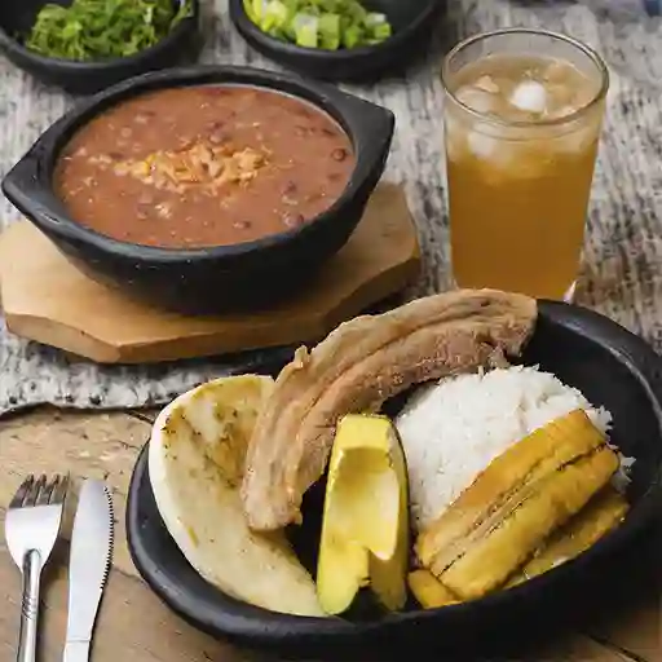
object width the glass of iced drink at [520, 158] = 72 mm
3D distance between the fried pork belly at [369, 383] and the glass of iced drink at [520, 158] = 147 mm
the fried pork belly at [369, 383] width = 38 mm
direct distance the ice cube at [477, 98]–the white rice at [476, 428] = 179 mm
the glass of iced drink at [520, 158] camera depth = 898 mm
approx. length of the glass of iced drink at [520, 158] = 127 mm
